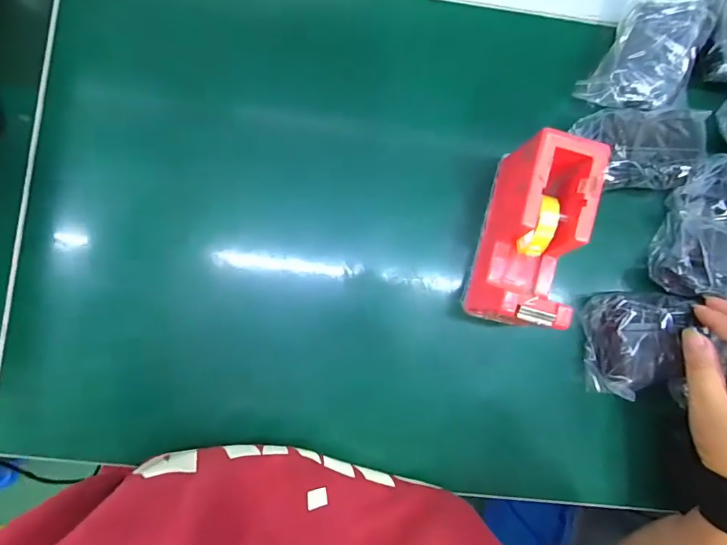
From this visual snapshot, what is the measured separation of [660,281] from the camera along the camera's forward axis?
1.092 feet

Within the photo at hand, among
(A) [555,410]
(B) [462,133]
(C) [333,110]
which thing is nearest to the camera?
(A) [555,410]

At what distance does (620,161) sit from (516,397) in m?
0.198

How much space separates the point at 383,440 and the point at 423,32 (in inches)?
14.14

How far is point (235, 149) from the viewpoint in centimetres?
44.9

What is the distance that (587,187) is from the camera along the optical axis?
277 millimetres

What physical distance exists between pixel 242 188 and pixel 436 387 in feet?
0.931

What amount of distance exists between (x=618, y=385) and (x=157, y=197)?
1.453 ft

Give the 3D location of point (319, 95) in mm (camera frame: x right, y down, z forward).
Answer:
(-45, -181, 441)

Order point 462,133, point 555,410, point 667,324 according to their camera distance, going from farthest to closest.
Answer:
point 462,133, point 555,410, point 667,324

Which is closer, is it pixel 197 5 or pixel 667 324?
pixel 667 324

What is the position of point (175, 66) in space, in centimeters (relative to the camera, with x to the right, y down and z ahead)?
(-17.8, -19.6, 41.2)

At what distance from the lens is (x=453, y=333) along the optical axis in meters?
0.352

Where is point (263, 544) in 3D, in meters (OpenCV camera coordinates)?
(-0.046, 0.127, 0.202)

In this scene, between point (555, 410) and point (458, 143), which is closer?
point (555, 410)

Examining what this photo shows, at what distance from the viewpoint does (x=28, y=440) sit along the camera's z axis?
1.097ft

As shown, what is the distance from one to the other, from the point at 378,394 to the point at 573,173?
229 millimetres

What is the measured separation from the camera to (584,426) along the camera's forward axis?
34.5 centimetres

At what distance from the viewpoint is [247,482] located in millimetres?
233

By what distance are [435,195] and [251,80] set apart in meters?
0.219

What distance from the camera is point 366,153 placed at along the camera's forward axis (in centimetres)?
43.5

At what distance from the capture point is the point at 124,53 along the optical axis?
392mm
